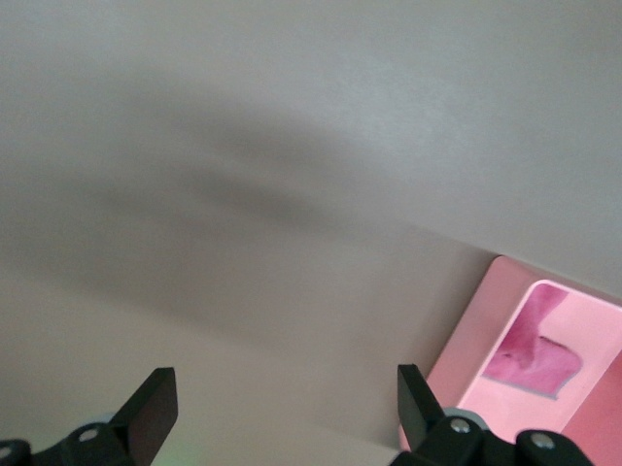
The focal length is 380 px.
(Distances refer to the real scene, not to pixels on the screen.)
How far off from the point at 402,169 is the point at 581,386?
1.316 feet

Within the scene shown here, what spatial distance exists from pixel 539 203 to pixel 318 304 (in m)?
0.30

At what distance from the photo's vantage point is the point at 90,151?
447 mm

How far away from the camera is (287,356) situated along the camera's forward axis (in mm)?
522

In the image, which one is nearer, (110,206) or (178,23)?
(178,23)

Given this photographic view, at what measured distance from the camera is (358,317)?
1.646 feet

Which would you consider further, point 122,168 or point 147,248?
point 147,248

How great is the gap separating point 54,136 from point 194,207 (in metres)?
0.18

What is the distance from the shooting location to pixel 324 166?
0.45 metres

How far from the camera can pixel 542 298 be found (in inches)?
18.39

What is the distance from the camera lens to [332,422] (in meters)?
0.55

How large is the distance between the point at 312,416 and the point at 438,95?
46.6 cm

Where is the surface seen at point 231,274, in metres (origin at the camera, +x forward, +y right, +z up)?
(0.488, -0.106, -0.052)

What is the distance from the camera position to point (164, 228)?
0.47 m

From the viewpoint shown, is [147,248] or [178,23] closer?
[178,23]

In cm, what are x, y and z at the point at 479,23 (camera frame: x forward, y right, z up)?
(39.6, 17.7, 22.4)

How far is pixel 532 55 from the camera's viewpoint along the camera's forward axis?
1.322 feet

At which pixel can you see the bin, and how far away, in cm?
(478, 325), 44.2 cm
